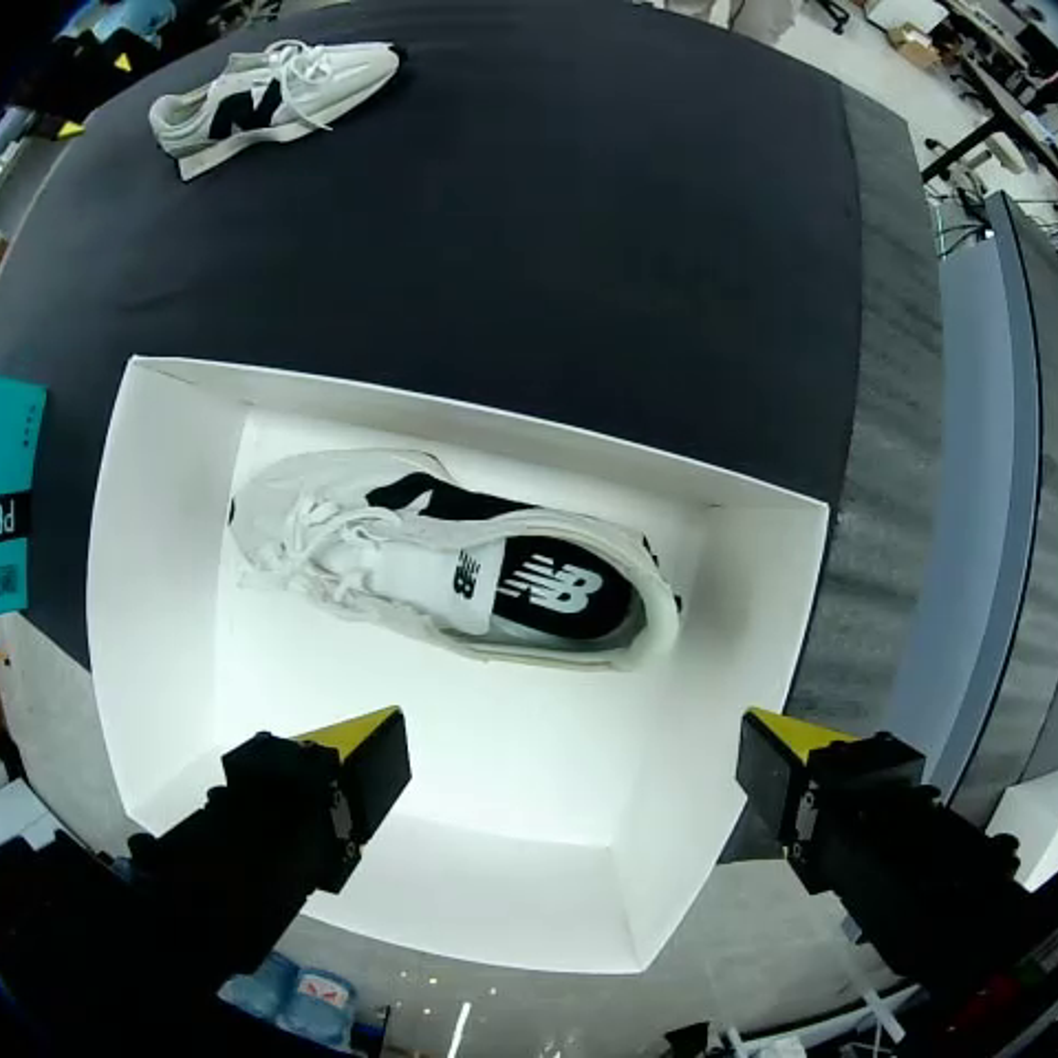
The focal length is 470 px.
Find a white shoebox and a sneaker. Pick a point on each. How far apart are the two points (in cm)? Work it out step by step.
White shoebox: pixel (558, 827), depth ≈ 33.2 cm
Sneaker: pixel (371, 530), depth ≈ 22.5 cm
Offset across the image ≈ 25.8 cm
Depth offset = 33.2 − 22.5 = 10.7 cm
Distance = √(offset across the image² + depth offset²) = √(25.8² + 10.7²) = 27.9 cm
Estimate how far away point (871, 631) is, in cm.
35.6
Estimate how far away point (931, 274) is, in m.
0.342
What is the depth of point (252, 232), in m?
0.279
